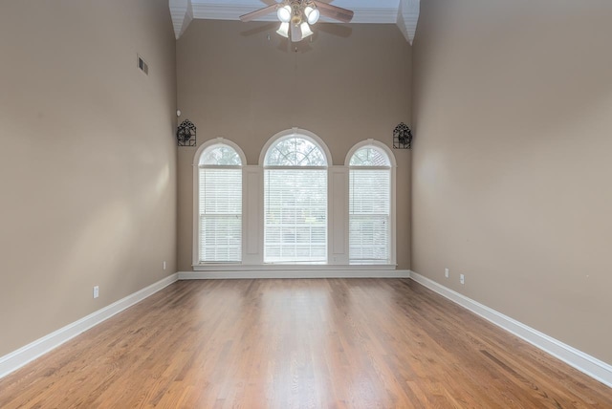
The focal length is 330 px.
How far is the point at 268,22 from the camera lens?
588cm

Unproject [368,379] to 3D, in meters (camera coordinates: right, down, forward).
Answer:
(0.44, 1.24, 2.34)

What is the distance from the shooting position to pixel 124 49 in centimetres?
410

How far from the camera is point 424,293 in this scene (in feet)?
15.9

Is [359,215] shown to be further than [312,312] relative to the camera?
Yes

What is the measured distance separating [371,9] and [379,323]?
5260 mm

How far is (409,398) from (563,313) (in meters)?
1.61

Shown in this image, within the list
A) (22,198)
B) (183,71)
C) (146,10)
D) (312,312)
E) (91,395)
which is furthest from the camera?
(183,71)

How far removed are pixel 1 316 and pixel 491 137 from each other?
4693mm

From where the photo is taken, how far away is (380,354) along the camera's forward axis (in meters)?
2.77

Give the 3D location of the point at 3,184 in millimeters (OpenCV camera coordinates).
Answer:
(-2193, -142, 2402)

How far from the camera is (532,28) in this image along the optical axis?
307cm

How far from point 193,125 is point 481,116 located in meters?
4.52

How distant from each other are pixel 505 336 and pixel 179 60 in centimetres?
622

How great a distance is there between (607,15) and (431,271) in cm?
367

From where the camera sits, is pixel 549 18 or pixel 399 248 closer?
pixel 549 18

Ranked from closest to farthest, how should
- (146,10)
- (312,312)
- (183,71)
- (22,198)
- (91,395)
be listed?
(91,395), (22,198), (312,312), (146,10), (183,71)

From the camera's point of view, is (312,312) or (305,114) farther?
(305,114)

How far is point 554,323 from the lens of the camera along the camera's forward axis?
2.81 metres

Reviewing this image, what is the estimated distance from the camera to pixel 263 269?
19.3 feet

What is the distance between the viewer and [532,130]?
3.06 metres

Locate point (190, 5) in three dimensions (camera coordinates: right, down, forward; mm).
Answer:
(-1977, -3420, 5688)

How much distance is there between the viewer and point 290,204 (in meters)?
5.98
